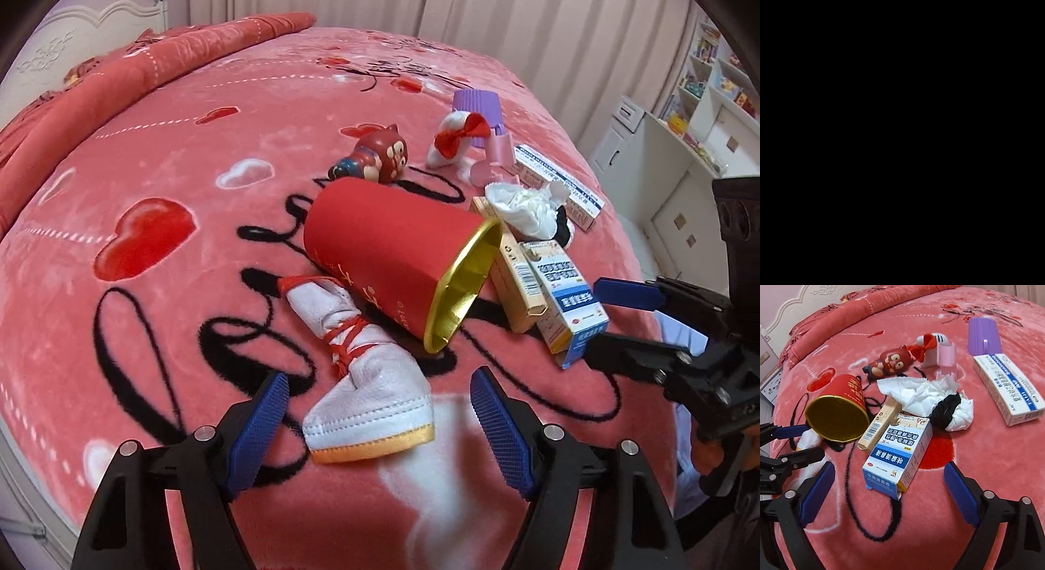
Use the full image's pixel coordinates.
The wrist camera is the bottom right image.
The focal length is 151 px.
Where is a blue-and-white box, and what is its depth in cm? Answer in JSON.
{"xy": [900, 453], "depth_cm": 12.2}
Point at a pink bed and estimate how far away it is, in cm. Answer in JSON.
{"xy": [997, 477], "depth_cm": 9.9}
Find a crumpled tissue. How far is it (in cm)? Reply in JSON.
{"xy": [920, 394], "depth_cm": 13.7}
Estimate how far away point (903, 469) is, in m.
0.112
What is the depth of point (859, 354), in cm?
35.1
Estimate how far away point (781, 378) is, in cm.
65.1
